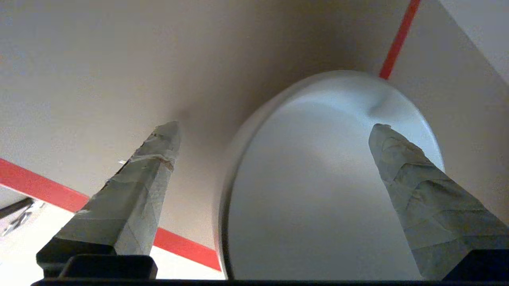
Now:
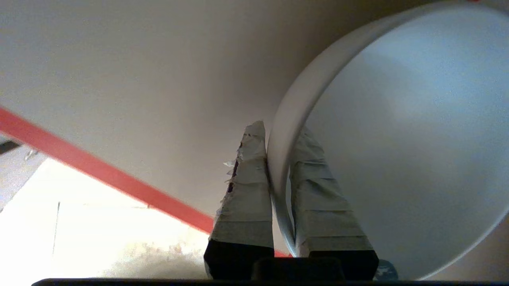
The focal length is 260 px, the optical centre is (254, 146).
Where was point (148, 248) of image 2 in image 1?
out of view
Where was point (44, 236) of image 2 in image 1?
out of view
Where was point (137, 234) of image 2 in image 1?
out of view
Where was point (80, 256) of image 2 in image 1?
out of view
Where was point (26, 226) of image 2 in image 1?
out of view
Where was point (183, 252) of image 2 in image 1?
out of view
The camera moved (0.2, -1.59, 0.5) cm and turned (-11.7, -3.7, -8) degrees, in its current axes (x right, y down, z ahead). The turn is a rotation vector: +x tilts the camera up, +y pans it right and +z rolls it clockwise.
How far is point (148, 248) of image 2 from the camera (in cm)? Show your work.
In image 1: out of view, so can't triangulate
Depth ≈ 65.5 cm
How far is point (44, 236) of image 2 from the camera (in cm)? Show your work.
In image 1: out of view, so can't triangulate
Depth ≈ 57.2 cm
